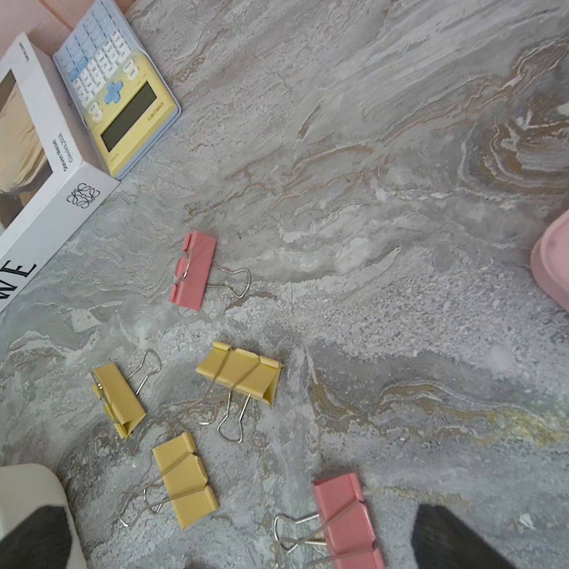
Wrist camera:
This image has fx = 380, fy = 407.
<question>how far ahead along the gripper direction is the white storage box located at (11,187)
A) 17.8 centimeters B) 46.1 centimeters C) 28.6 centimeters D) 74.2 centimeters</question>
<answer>C) 28.6 centimeters</answer>
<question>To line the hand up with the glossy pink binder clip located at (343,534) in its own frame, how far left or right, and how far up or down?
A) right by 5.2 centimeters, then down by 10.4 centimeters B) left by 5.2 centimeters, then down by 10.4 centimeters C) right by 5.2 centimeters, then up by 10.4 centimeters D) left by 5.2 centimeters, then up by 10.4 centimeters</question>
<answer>A) right by 5.2 centimeters, then down by 10.4 centimeters</answer>
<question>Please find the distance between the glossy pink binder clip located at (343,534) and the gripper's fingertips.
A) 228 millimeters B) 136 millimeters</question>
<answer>B) 136 millimeters</answer>
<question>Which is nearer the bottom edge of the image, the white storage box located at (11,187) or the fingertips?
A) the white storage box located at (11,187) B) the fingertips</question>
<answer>B) the fingertips</answer>
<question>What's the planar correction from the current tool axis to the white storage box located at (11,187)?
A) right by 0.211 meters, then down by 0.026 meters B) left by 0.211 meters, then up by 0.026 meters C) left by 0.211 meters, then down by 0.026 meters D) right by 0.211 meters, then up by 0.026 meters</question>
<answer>B) left by 0.211 meters, then up by 0.026 meters</answer>
